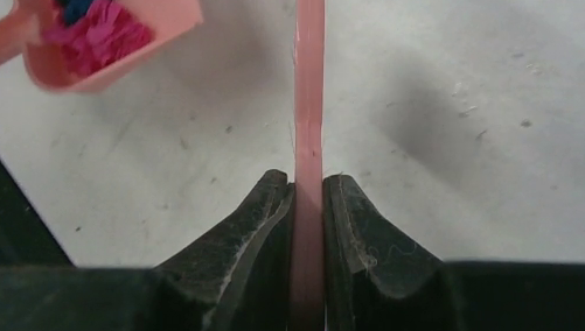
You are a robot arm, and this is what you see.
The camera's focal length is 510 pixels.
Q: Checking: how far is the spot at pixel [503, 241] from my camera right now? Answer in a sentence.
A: That's 320 millimeters.
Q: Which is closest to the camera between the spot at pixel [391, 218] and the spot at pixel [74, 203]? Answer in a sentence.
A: The spot at pixel [391, 218] is closer.
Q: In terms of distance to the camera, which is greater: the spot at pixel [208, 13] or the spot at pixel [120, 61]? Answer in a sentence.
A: The spot at pixel [208, 13] is more distant.
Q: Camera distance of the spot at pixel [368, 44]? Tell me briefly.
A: 362 millimeters or so.
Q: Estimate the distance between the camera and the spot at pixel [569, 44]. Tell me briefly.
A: 306 millimeters.
